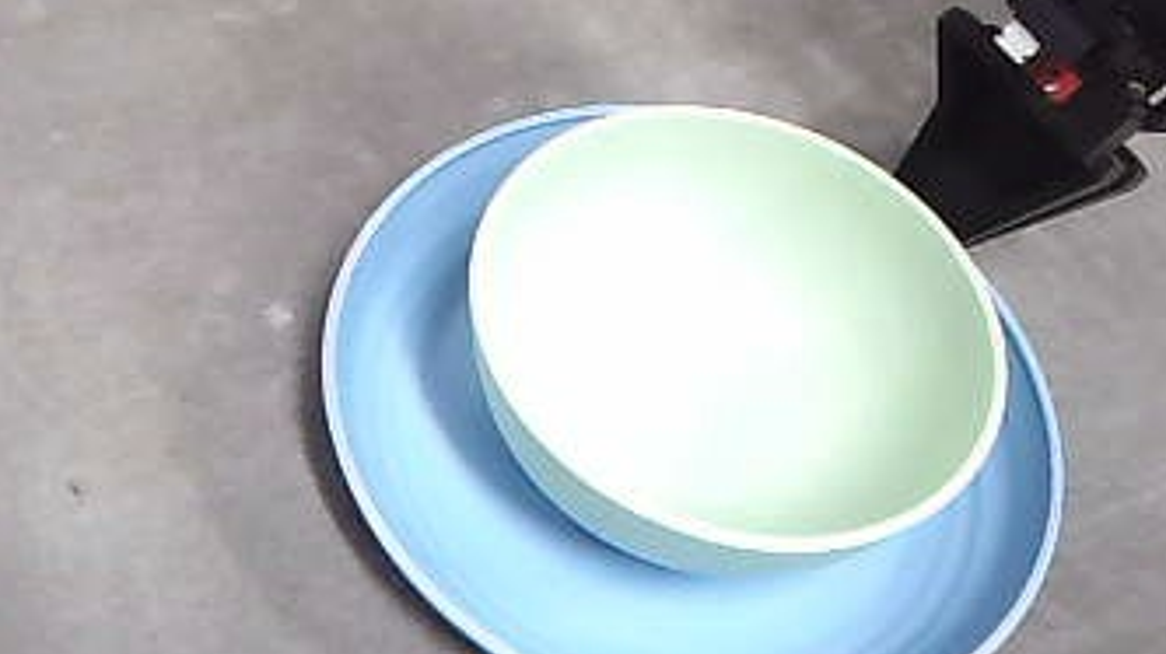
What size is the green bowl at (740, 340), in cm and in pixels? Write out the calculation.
Real size: about 13.7 cm
Opposite edges: (480, 369), (989, 293)
Size in the image = sqrt((989 - 480)^2 + (369 - 293)^2) = 515 px
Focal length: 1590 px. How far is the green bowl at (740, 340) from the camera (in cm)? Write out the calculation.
Distance = focal length * real size / size in the image = 1590 * 13.7 / 515 = 42.3 cm
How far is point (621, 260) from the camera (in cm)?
45.1
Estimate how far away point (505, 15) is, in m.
0.565
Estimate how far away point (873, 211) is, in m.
0.435
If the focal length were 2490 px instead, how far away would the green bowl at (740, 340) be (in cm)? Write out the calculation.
Distance = focal length * real size / size in the image = 2490 * 13.7 / 515 = 66.2 cm
